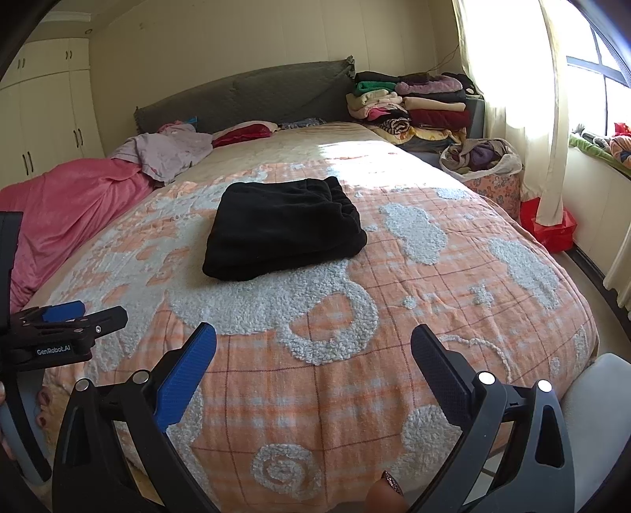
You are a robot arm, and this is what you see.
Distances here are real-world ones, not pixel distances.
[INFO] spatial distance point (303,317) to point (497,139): 67.4 inches.
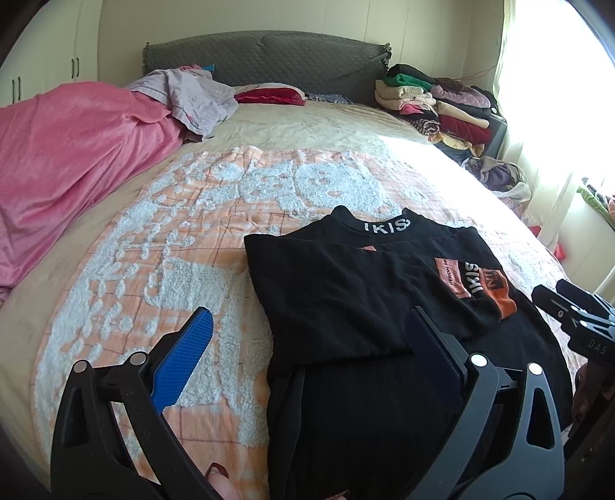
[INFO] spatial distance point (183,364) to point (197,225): 10.8 inches.
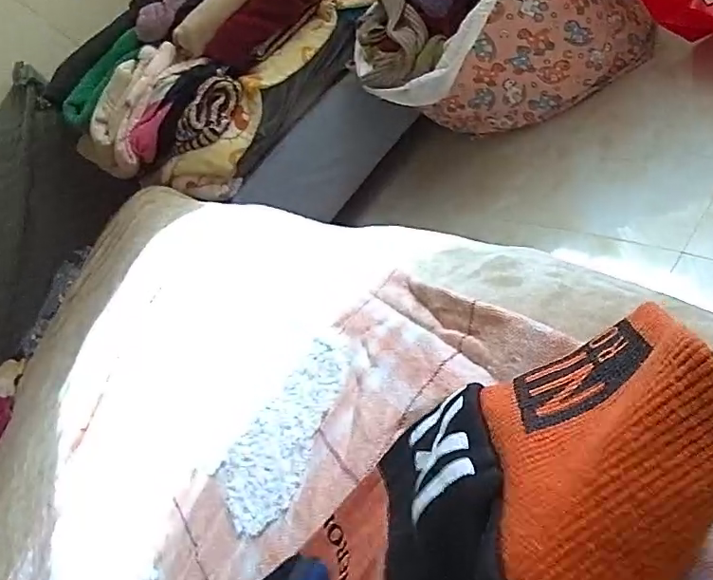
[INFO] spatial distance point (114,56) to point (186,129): 14.7 inches.
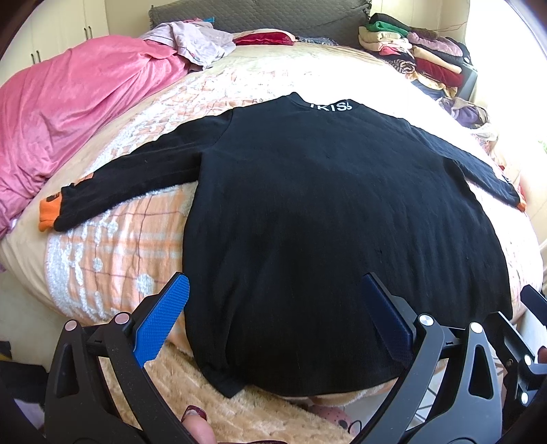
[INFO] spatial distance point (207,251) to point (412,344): 6.7 inches.
